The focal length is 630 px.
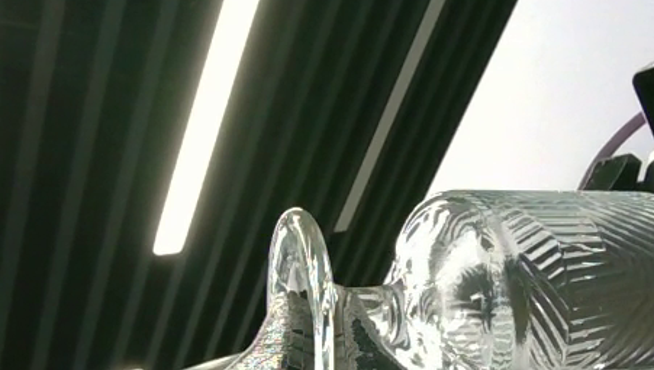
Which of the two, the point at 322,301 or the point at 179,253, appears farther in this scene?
the point at 179,253

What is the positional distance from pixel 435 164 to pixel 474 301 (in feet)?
9.225

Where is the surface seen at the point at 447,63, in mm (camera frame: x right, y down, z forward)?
(495, -497, 2585)

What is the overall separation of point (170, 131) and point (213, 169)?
24.3 cm

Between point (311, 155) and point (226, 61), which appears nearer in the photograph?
point (226, 61)

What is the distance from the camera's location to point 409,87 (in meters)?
2.522

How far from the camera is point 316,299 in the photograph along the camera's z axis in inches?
5.09

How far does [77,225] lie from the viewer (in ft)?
6.154

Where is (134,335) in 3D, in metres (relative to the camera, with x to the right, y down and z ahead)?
(-0.696, 0.546, 2.259)

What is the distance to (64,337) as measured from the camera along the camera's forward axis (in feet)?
6.766

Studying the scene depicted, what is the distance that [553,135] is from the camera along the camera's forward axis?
2.447 feet

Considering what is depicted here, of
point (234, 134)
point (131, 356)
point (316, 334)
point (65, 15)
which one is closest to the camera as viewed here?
point (316, 334)

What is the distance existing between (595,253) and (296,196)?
90.13 inches

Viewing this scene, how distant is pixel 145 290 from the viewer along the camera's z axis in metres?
2.190

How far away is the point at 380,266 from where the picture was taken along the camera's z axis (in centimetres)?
311.3

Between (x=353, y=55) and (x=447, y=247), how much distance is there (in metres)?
2.128

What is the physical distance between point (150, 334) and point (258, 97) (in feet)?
3.190

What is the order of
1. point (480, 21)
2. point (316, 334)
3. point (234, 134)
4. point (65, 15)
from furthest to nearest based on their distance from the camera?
point (480, 21) > point (234, 134) > point (65, 15) > point (316, 334)

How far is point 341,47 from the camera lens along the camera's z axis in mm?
2179

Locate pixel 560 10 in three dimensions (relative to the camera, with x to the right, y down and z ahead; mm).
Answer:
(273, -202, 732)

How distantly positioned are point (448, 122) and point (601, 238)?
2.696 m

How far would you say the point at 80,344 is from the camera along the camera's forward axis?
2.119 metres

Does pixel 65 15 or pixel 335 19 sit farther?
pixel 335 19
